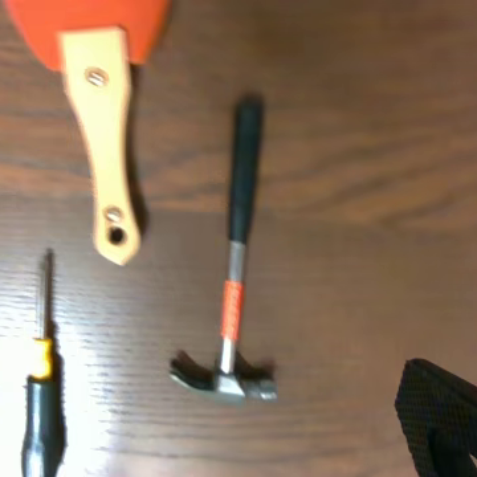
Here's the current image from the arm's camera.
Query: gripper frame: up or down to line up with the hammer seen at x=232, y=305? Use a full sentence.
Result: In the gripper frame, pointing straight at the hammer seen at x=232, y=305 requires the gripper to move down.
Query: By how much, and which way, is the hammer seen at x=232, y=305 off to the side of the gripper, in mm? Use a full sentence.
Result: The sideways correction needed to align the end effector with the hammer seen at x=232, y=305 is 25 millimeters to the right.
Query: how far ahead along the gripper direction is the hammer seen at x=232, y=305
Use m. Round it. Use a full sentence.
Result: The along-axis distance from the fingertips to the hammer seen at x=232, y=305 works out to 0.15 meters.
